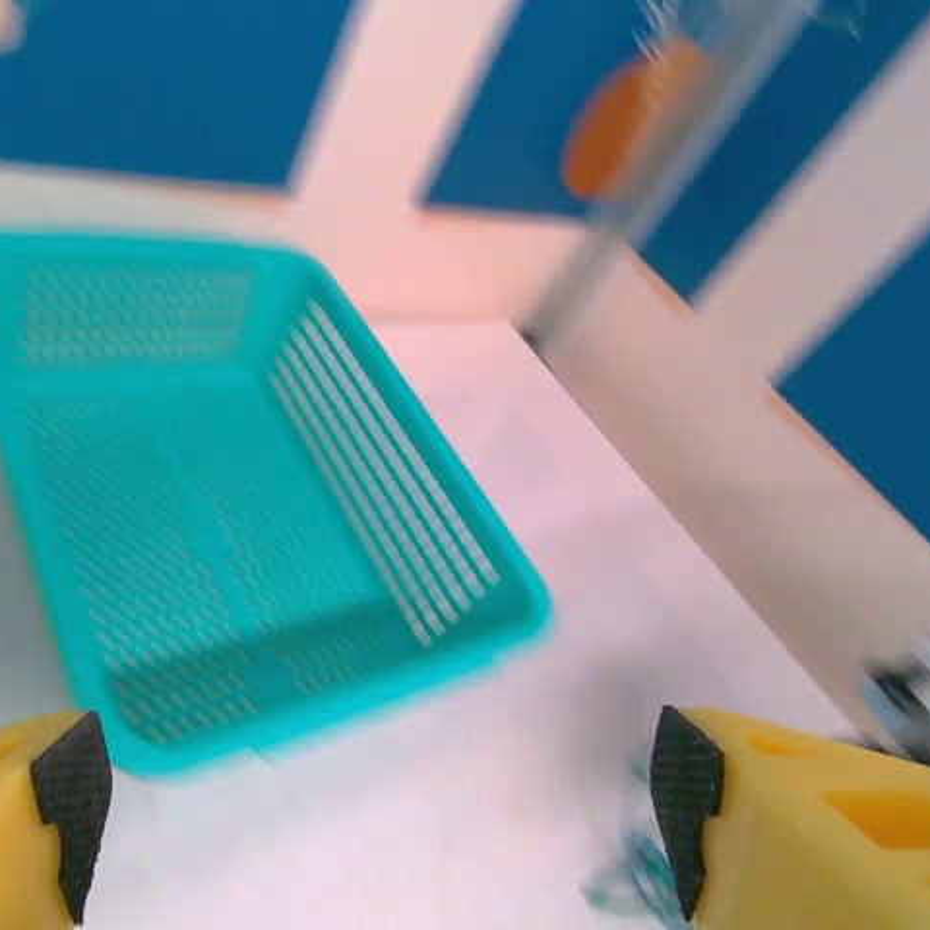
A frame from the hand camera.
Question: After going 700mm forward, am I still short of the teal basket at (272, 557)?
Answer: no

Question: does the gripper need to shift left to line up with the teal basket at (272, 557)
Answer: yes

